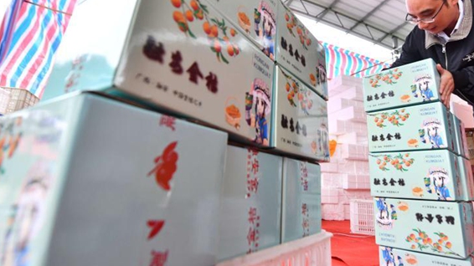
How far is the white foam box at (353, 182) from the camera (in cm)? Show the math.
Edges: (341, 181), (369, 182)
Physical span: about 34.4 cm
Span in the image = sqrt((369 - 341)^2 + (182 - 181)^2) = 28 px
Focal length: about 280 px
Depth = focal length * physical span / span in the image = 280 * 34.4 / 28 = 344.0 cm
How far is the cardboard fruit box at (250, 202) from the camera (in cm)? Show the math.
Edges: (234, 146), (228, 259)
Physical span: about 23.7 cm
Span in the image = sqrt((234 - 228)^2 + (259 - 146)^2) = 113 px
Depth = focal length * physical span / span in the image = 280 * 23.7 / 113 = 58.7 cm
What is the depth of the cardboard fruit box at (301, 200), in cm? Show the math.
Edges: (301, 160), (301, 238)
Physical span: about 21.9 cm
Span in the image = 238 - 160 = 78 px
Depth = focal length * physical span / span in the image = 280 * 21.9 / 78 = 78.6 cm
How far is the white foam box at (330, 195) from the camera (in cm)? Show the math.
Edges: (321, 192), (340, 193)
Physical span: about 23.6 cm
Span in the image = sqrt((340 - 321)^2 + (193 - 192)^2) = 19 px
Depth = focal length * physical span / span in the image = 280 * 23.6 / 19 = 347.8 cm
